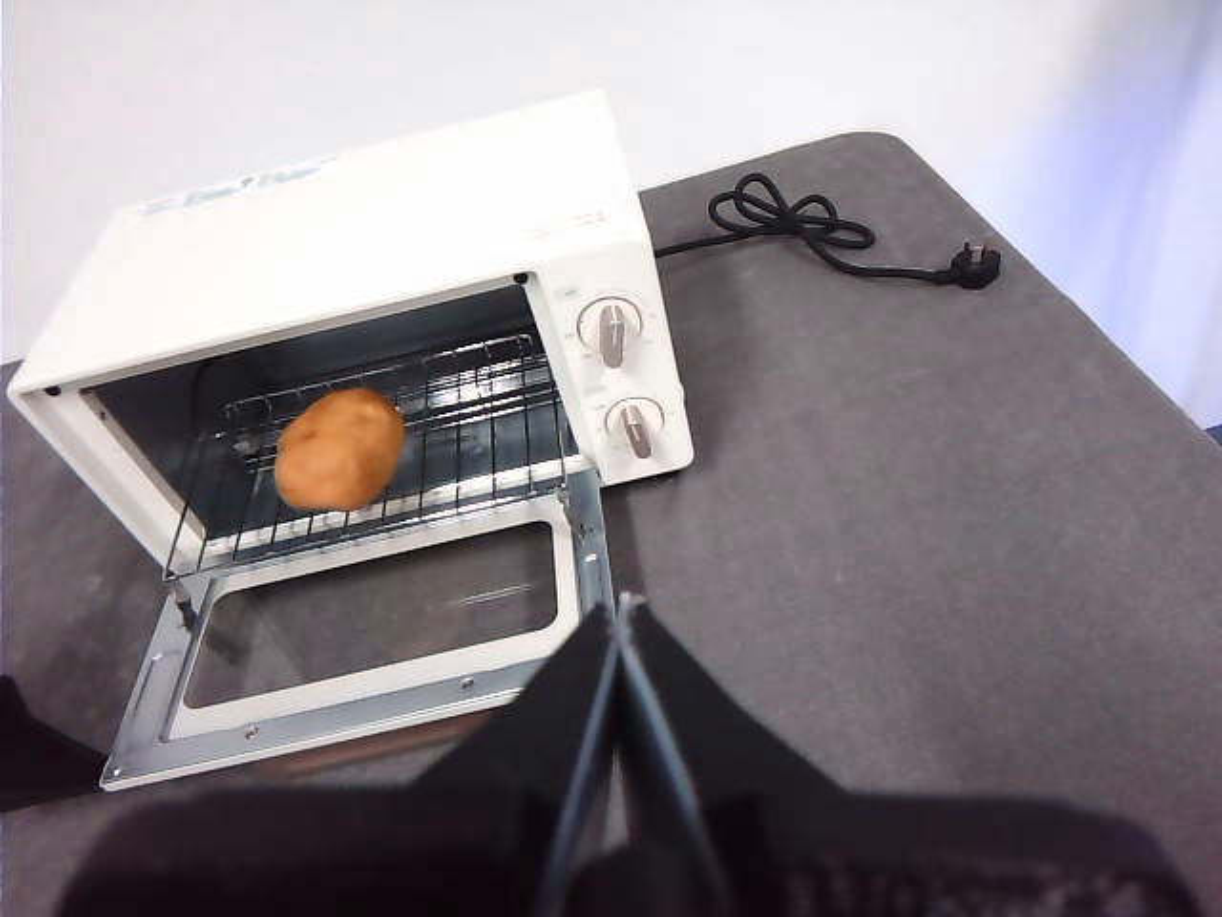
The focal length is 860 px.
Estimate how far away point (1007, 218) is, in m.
1.05
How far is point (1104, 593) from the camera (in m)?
0.48
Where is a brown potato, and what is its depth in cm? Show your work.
Position in the image: (337, 453)
Opposite edges: (339, 390), (339, 509)
Size in the image = 509 − 390 = 119 px
Actual size ≈ 7.3 cm
Depth = focal length × actual size ÷ size in the image = 860 × 7.3 ÷ 119 = 52.8 cm
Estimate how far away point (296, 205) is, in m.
0.56
